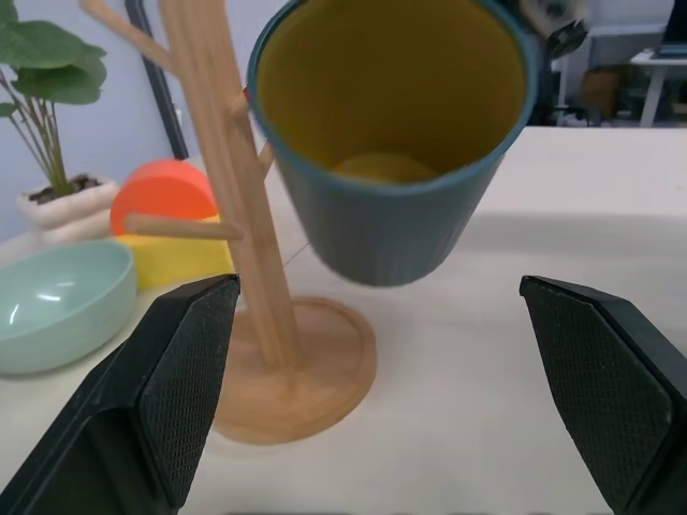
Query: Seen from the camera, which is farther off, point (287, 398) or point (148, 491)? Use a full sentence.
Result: Of point (287, 398) and point (148, 491), the one sitting further away is point (287, 398).
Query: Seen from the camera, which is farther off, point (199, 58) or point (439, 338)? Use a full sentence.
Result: Of point (199, 58) and point (439, 338), the one sitting further away is point (439, 338).
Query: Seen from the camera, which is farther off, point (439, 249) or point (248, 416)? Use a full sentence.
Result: Of point (439, 249) and point (248, 416), the one sitting further away is point (248, 416).
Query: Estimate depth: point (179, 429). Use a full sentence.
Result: From where the picture was taken, point (179, 429) is about 0.068 meters away.
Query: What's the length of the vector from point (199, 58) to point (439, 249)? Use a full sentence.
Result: The straight-line distance between point (199, 58) and point (439, 249) is 0.133 meters.
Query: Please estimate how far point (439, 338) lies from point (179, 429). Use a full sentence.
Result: Point (439, 338) and point (179, 429) sit about 0.248 meters from each other.
